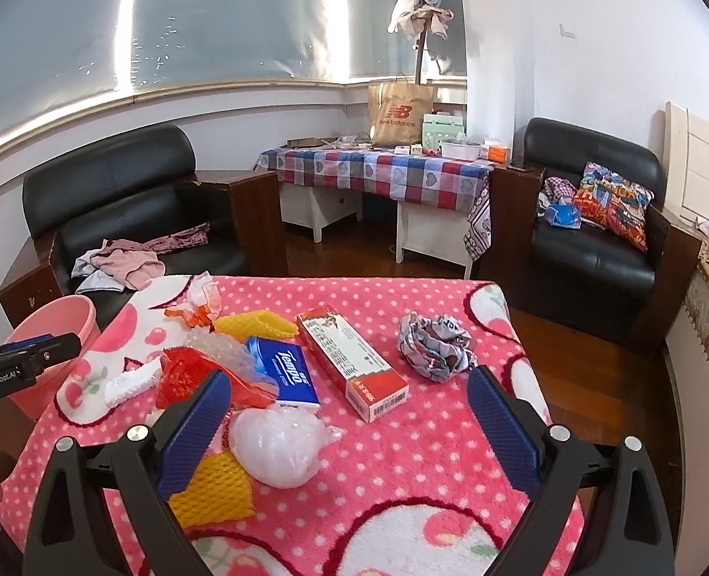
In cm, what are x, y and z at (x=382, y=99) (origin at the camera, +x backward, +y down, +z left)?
(-147.2, -106.4, -16.5)

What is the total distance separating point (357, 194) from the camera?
1938 mm

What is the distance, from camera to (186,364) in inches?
5.87

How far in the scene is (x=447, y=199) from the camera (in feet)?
3.799

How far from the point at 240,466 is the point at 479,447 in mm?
184

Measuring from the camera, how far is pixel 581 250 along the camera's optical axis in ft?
2.777

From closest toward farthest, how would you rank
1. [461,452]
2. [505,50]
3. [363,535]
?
[363,535], [461,452], [505,50]

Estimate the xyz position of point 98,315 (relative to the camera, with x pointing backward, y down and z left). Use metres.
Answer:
(-0.575, 0.074, 0.665)

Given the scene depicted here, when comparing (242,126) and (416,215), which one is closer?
(416,215)

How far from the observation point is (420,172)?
1.171 metres

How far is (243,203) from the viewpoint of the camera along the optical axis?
84.0 cm

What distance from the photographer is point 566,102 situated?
3.668 feet

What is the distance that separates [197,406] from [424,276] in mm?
1377

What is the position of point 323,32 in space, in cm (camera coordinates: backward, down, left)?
(-158.6, -183.1, 21.3)

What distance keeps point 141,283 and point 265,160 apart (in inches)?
48.70

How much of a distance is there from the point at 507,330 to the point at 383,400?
6.62 inches

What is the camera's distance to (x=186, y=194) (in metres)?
0.994

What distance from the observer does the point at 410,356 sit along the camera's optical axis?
270 mm

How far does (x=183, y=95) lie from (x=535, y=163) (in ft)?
5.874

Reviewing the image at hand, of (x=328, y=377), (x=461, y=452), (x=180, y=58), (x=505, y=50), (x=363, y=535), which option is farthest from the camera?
(x=505, y=50)

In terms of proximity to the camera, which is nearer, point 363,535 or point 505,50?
point 363,535

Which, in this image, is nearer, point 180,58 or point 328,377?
point 328,377

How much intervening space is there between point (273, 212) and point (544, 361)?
1.053 meters
